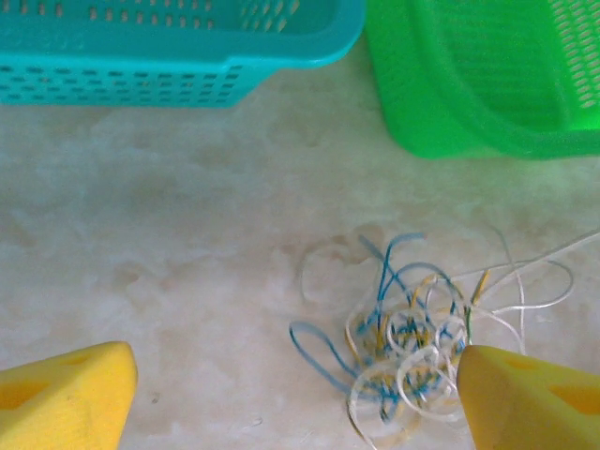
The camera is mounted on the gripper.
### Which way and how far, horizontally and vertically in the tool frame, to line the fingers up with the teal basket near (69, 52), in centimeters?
7.3 left, 7.1 up

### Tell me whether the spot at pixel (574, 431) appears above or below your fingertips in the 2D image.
below

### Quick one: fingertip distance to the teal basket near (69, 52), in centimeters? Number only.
11.8

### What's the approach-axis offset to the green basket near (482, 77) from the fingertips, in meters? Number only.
0.270

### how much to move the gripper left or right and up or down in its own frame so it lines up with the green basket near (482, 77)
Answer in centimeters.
15.9 right, 5.1 up

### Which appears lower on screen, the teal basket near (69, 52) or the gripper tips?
the gripper tips

